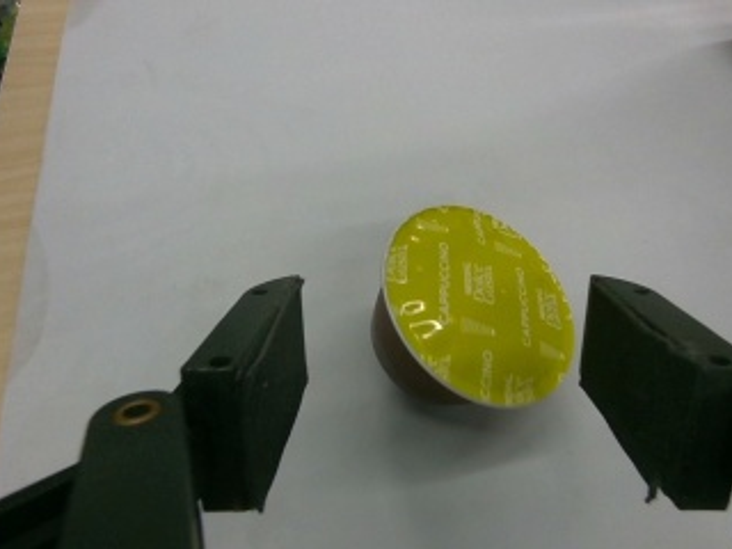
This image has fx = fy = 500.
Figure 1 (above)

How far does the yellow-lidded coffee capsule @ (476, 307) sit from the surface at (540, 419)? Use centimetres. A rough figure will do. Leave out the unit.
5

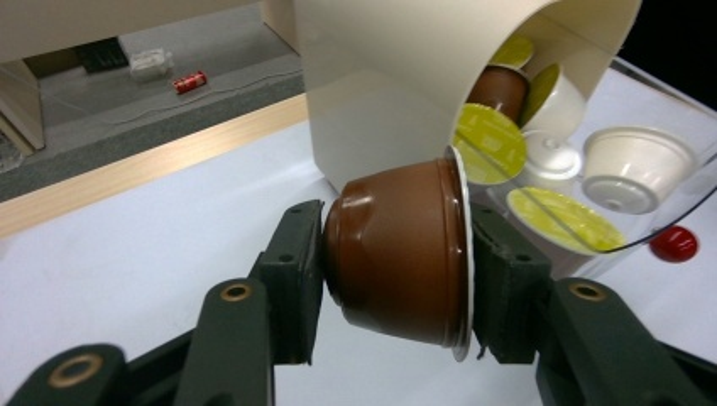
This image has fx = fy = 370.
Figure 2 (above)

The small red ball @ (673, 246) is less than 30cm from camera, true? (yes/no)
yes

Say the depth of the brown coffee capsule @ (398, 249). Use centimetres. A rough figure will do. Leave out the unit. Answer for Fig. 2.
8

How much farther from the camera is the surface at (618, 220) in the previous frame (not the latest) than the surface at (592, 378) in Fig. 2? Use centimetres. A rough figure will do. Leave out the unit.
12

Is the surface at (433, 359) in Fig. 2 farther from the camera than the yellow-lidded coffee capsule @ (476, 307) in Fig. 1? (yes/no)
yes

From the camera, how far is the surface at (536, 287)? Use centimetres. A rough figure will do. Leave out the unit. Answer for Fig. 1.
12

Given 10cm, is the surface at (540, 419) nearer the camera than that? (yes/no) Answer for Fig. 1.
no

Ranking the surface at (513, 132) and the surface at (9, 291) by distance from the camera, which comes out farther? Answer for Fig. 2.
surface at (9, 291)

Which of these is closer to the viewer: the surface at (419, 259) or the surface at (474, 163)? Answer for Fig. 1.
surface at (419, 259)

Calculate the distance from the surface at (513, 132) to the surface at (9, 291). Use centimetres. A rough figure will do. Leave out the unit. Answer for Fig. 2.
39

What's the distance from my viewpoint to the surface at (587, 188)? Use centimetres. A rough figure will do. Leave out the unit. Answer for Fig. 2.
19

